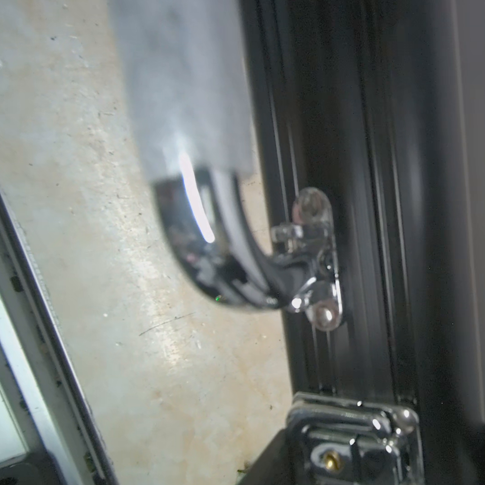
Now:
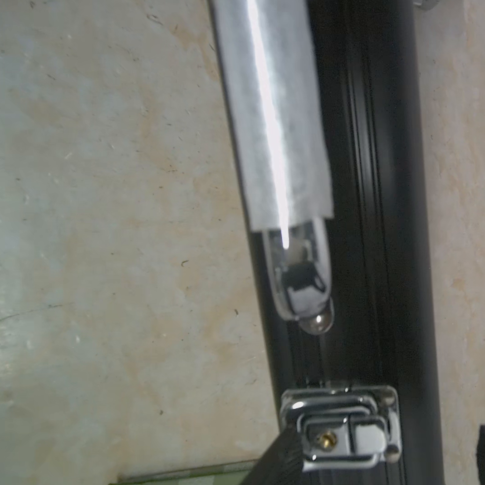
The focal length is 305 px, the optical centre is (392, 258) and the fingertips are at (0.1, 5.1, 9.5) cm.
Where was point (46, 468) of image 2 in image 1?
[192, 454]
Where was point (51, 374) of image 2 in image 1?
[184, 375]
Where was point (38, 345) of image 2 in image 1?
[172, 351]
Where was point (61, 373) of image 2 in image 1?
[191, 374]
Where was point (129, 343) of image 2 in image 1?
[237, 345]
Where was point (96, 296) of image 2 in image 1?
[207, 307]
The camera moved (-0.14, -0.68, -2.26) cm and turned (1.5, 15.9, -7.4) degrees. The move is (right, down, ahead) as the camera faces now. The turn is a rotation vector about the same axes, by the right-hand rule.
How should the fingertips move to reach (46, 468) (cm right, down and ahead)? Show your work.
In image 1: (192, 454)
Lens distortion: small
Without the rotation = (192, 454) rotated by (-1.5, -15.9, 7.4) degrees = (-3, 484)
Shift in x = -3 - 46 = -49 px
Pixels from centre = -3 - 392 = -395 px
Depth = (focal length × move right - pixels from centre × move ahead) / shift = (305 × (-0.14) - (-395) × (-2.26)) / (-49) = (-42.7 - 892.7) / (-49) = -935.4 / (-49) = 19.1 cm
Right of the camera ≈ -21.8 cm
Down from the camera ≈ 12.3 cm
From the fingertips = (right, down, depth) - fingertips = (-21.8, 12.3, 19.1) - (0.1, 5.1, 9.5) = (-21.9, 7.2, 9.6) cm
Between the fingers? no
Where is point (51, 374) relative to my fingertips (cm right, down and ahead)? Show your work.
In image 1: (184, 375)
Lens distortion: small
Without the rotation = (184, 375) rotated by (-1.5, -15.9, 7.4) degrees = (2, 378)
Shift in x = 2 - 51 = -49 px
Pixels from centre = 2 - 392 = -390 px
Depth = (focal length × move right - pixels from centre × move ahead) / shift = (305 × (-0.14) - (-390) × (-2.26)) / (-49) = (-42.7 - 881.4) / (-49) = -924.1 / (-49) = 18.9 cm
Right of the camera ≈ -21.3 cm
Down from the camera ≈ 6.6 cm
From the fingertips = (right, down, depth) - fingertips = (-21.3, 6.6, 18.9) - (0.1, 5.1, 9.5) = (-21.4, 1.5, 9.4) cm
Between the fingers? no
